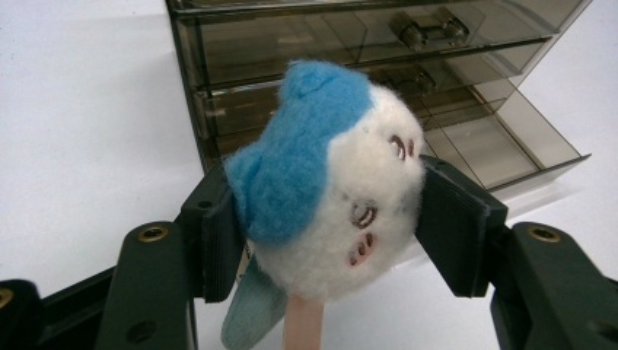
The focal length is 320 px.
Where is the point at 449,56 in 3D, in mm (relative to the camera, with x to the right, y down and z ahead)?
(78, -67, 176)

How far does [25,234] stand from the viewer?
0.158 metres

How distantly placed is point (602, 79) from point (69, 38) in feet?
1.577

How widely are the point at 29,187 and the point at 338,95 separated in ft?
0.620

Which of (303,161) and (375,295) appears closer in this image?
(303,161)

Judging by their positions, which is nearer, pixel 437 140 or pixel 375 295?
pixel 375 295

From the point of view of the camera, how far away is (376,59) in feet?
0.515

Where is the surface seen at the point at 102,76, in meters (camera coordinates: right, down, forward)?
(-0.148, -0.071, 0.225)

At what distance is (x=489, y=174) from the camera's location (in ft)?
0.719

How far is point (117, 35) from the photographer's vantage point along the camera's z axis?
25.2cm

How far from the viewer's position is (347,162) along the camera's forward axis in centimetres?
7.0

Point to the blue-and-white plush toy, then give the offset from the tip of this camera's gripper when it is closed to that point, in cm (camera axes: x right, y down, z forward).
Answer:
(331, 178), offset (-0.5, -0.1, -4.2)

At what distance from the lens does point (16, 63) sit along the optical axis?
221mm

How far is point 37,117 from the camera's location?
0.648 ft

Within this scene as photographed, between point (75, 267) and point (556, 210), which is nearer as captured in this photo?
point (75, 267)

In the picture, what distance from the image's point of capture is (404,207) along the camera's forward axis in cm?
8.2

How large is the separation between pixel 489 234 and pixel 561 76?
0.328 meters
